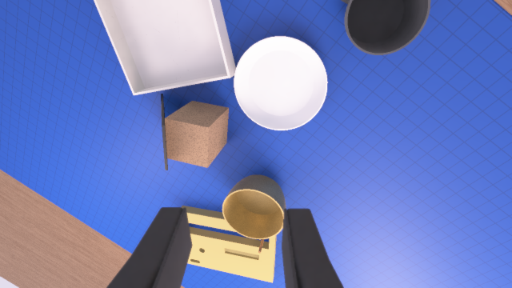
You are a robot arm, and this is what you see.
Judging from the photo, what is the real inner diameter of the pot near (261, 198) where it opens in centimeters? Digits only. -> 11
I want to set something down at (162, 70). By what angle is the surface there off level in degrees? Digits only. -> 0
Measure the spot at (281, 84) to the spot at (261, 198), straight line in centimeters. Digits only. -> 23
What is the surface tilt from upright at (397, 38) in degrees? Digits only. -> 5
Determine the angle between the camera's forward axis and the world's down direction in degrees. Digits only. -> 30
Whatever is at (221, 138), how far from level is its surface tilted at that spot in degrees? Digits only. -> 90
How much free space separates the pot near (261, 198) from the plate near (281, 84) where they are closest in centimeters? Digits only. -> 10
